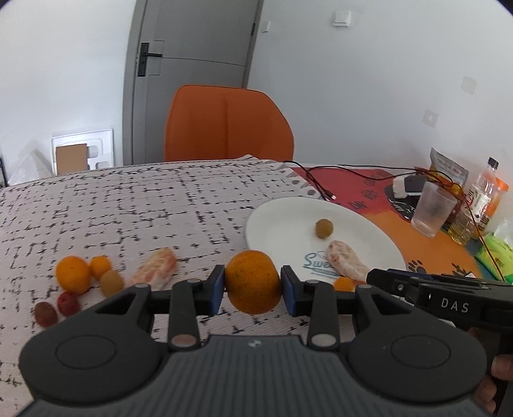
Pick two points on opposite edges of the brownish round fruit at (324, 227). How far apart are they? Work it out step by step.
Real size ~ 2.8 cm
Edges: (324, 218), (324, 239)
Size in pixels = 239 - 218 = 21 px
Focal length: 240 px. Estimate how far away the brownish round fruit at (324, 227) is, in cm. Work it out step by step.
Distance = focal length * real size / size in pixels = 240 * 2.8 / 21 = 32.0 cm
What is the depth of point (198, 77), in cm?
141.1
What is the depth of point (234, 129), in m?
0.789
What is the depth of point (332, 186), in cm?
53.2
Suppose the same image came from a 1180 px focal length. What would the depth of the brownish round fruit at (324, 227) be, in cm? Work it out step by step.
Distance = focal length * real size / size in pixels = 1180 * 2.8 / 21 = 157.3 cm
